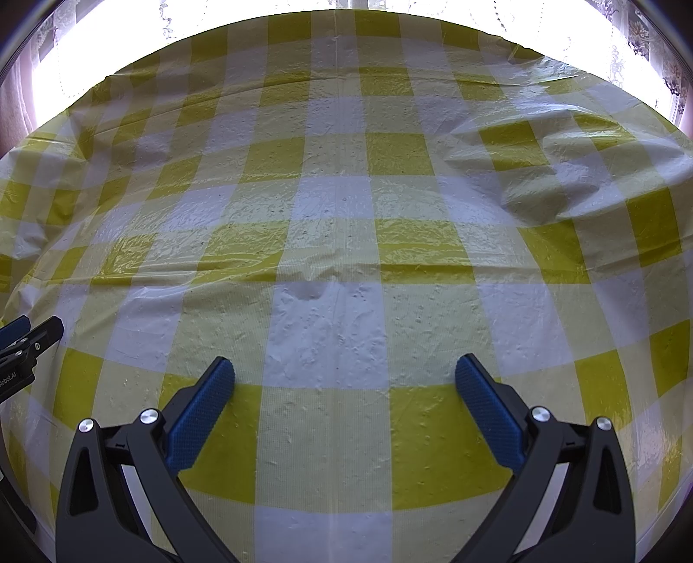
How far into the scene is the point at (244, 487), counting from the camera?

I'd estimate 8 cm.

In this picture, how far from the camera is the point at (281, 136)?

About 23 cm from the camera.

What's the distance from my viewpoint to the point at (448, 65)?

Maybe 23 cm.

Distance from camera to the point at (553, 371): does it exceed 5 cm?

yes

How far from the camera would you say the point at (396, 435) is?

10 cm.

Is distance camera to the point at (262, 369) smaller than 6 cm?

no

